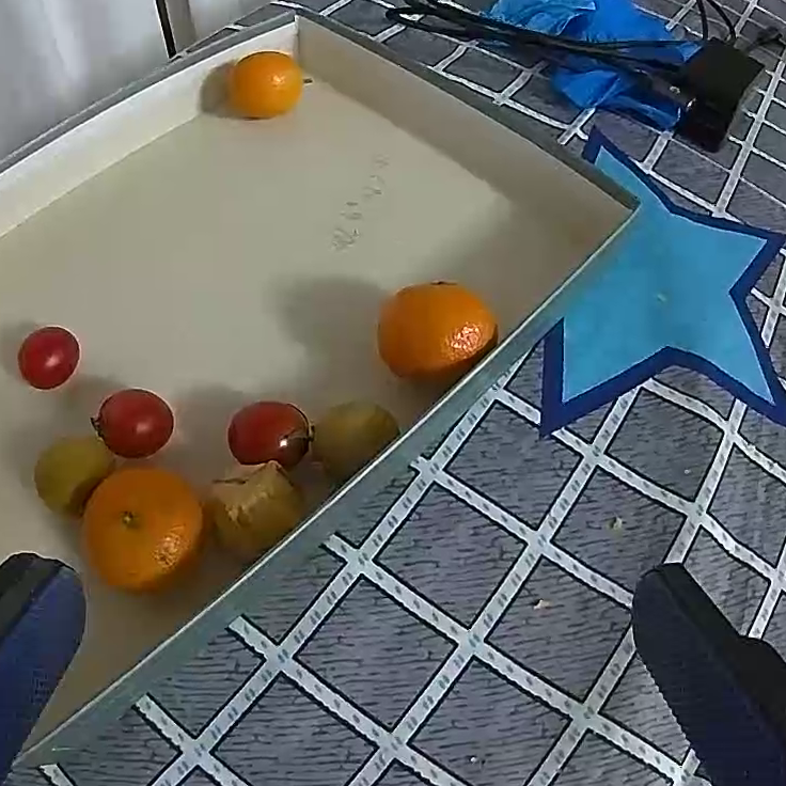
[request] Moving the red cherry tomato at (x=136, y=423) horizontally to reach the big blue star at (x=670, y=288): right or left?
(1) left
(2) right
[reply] (2)
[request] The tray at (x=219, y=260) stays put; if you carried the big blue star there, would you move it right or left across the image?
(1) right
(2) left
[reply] (2)
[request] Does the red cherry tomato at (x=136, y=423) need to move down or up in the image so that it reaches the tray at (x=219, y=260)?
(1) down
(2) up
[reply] (2)
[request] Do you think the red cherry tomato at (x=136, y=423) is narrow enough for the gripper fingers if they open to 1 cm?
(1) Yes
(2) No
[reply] (2)
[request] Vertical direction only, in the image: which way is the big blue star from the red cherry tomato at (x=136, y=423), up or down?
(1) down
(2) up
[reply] (2)
